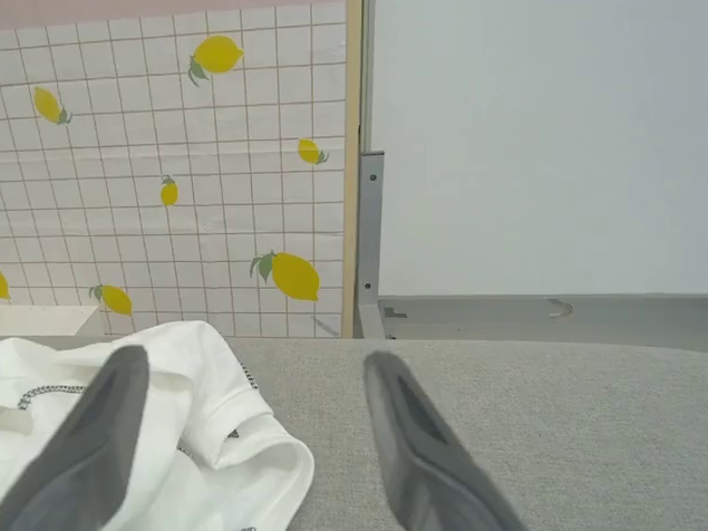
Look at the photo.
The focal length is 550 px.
Query: camera distance: the surface at (360, 445) less than the surface at (669, 356)?
Result: yes
Query: What depth does the camera see the surface at (132, 185) at, in centimeters?
Result: 88.1cm
Query: Please report the distance between the lens and the surface at (40, 165). Answer in centimeters.
Result: 86.0cm
Query: Checking: how far is the surface at (199, 70) from my camera right now, in centimeters?
Result: 82.0cm
Query: what depth is the surface at (210, 459) at
Answer in centimeters.
Result: 28.5cm
